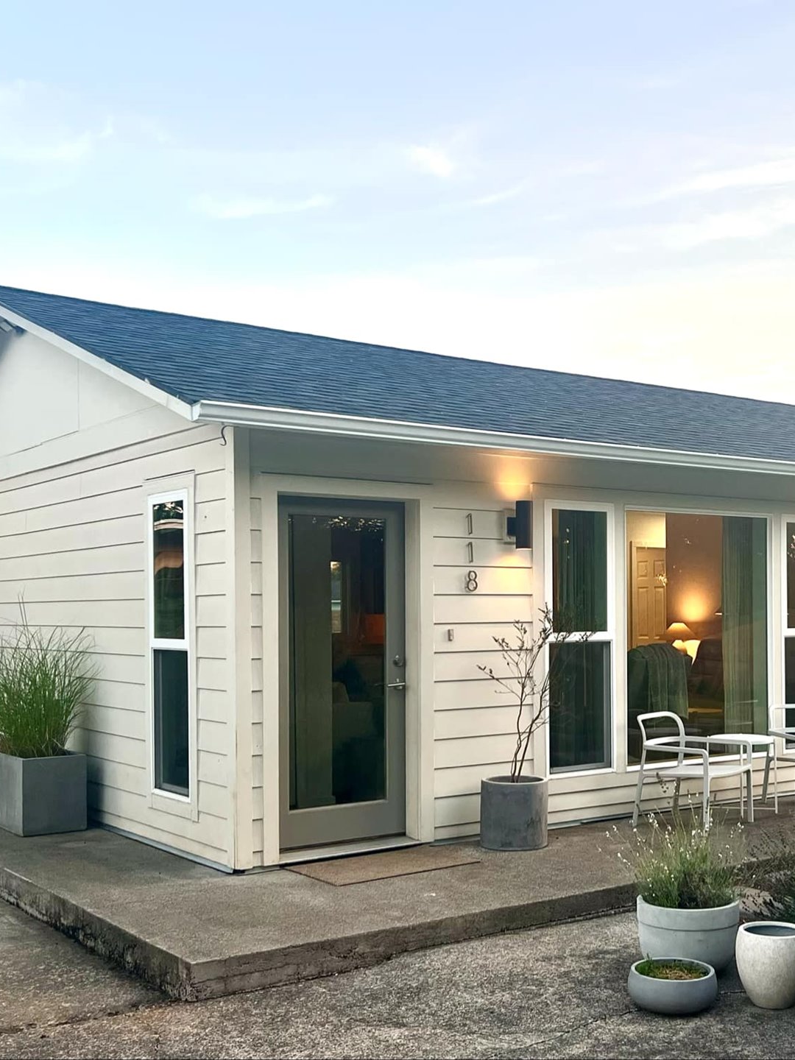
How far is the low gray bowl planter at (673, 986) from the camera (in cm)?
407.8
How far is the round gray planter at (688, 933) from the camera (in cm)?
434.4
